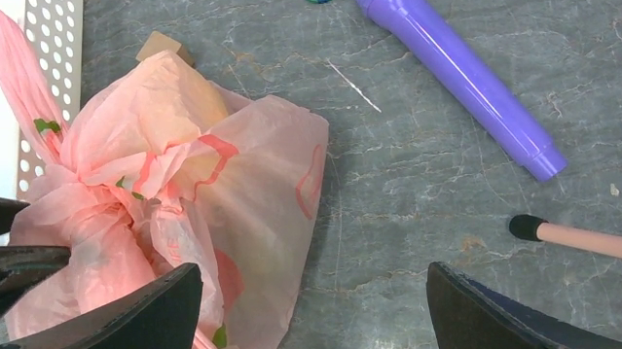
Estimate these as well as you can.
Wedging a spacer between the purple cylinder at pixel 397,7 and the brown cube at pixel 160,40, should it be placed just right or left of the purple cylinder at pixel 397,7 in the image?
left
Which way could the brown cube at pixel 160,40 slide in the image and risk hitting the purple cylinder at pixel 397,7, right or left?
right
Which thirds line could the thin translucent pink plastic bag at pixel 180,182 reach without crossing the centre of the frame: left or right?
left
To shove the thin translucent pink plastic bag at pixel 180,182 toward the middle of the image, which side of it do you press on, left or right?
left
